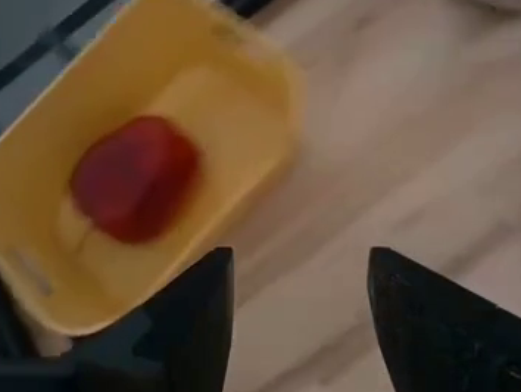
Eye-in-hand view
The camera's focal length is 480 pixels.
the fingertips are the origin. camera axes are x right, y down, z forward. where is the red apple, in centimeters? (-8.7, -2.7, 17.0)
